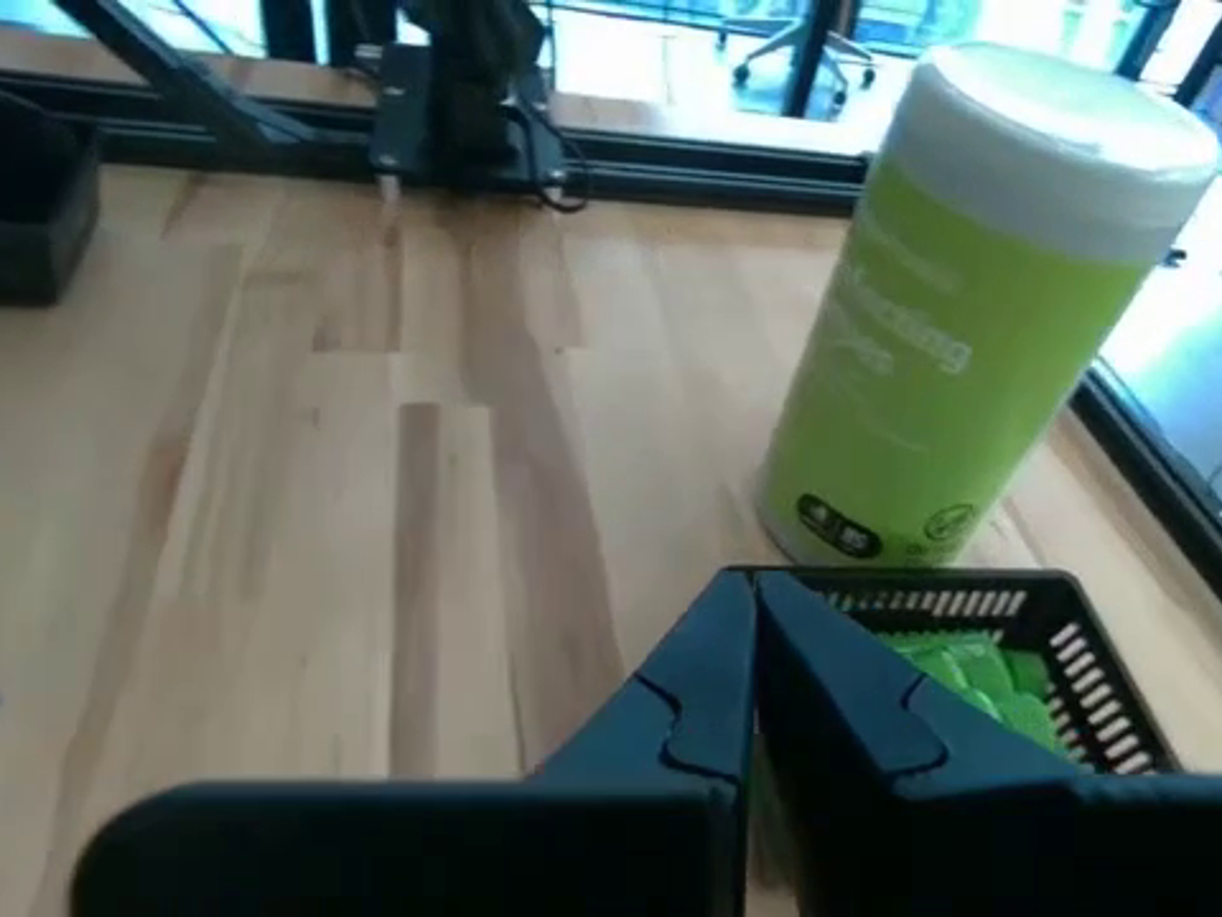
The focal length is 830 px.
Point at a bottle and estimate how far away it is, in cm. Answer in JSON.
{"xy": [1042, 169], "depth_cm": 24.4}
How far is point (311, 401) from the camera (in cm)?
39.7
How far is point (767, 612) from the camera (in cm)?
9.1
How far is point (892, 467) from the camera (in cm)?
32.4
